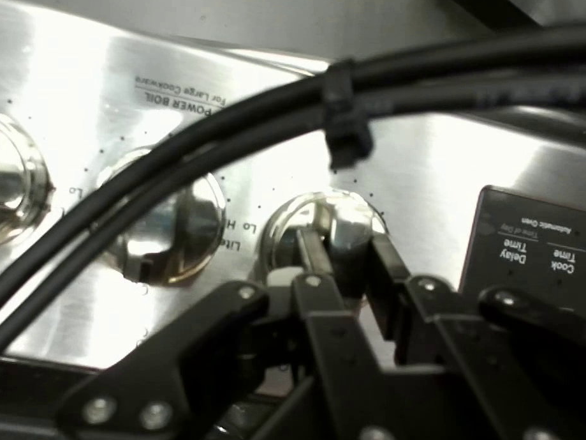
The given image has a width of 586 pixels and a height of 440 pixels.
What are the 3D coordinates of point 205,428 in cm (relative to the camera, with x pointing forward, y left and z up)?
(9.1, 1.7, -4.1)

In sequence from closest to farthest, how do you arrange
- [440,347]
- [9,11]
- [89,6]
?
[440,347]
[9,11]
[89,6]

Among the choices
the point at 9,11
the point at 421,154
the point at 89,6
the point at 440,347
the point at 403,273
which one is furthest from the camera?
the point at 89,6

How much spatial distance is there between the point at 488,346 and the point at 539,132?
150 mm

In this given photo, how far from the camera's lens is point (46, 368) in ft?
0.594

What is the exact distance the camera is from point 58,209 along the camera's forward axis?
0.585 feet

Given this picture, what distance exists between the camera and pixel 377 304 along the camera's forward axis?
0.160 m

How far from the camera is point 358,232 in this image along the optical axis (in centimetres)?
16.8

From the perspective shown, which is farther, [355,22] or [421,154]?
[355,22]

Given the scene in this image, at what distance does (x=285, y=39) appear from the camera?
1.063m

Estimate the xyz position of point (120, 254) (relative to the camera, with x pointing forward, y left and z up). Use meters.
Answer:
(0.157, 0.059, -0.012)

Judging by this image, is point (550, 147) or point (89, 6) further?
point (89, 6)

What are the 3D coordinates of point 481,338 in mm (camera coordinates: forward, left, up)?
(102, -40, -25)

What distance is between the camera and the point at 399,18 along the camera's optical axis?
107.1 centimetres

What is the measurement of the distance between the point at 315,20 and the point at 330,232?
0.996 meters

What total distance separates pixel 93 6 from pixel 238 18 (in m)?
0.320

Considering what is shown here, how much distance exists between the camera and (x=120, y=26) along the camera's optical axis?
0.577 ft

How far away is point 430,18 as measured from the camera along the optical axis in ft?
3.530

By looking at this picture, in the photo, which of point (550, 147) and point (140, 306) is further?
point (550, 147)

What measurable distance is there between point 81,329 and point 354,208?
11.8 cm

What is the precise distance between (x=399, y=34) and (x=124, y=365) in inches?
44.21

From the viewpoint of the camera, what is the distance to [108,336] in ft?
0.607

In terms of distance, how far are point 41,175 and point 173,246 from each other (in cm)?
6.1
